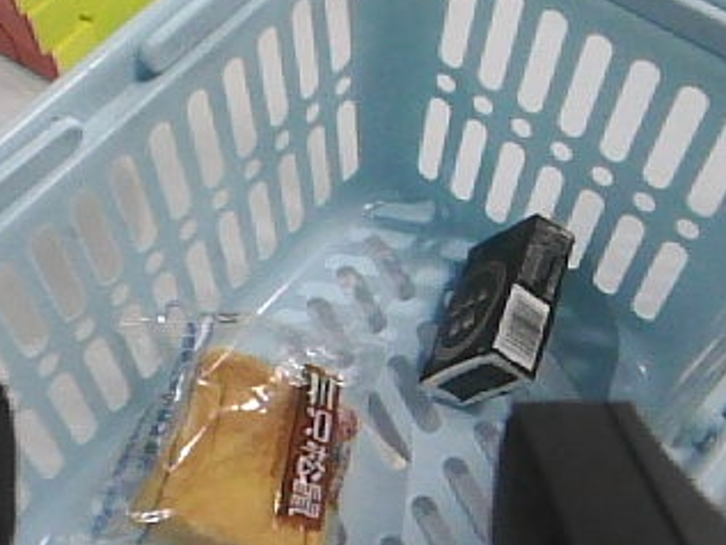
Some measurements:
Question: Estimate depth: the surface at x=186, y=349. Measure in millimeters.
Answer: 432 millimeters.

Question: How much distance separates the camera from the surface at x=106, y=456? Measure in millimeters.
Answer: 474 millimeters.

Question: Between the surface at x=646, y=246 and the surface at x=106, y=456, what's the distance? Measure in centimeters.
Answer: 23.8 centimeters.

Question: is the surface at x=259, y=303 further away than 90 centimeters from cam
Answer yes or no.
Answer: No.

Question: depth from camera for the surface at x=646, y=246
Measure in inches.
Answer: 18.0 inches.

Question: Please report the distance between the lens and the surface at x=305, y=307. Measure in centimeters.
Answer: 51.5 centimeters.

